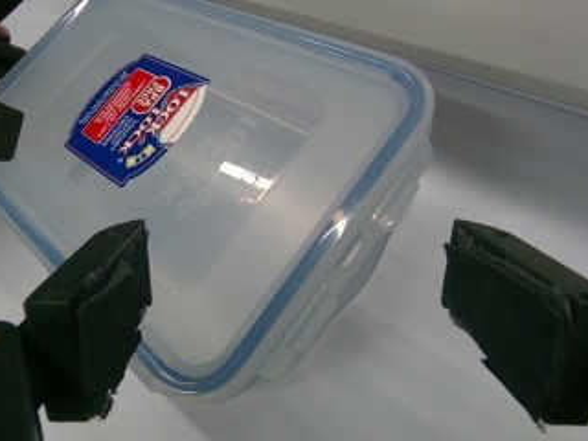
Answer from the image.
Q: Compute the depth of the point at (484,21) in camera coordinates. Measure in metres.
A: 0.198
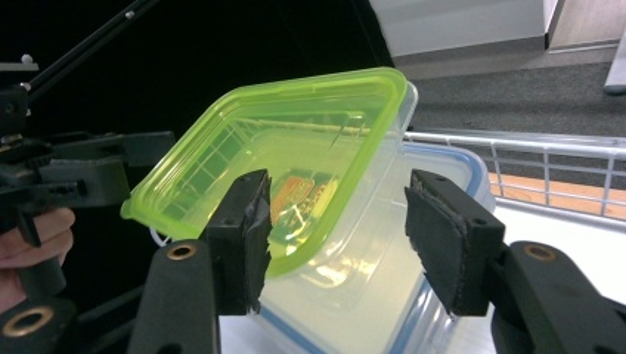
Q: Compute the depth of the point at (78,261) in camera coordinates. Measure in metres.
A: 0.932
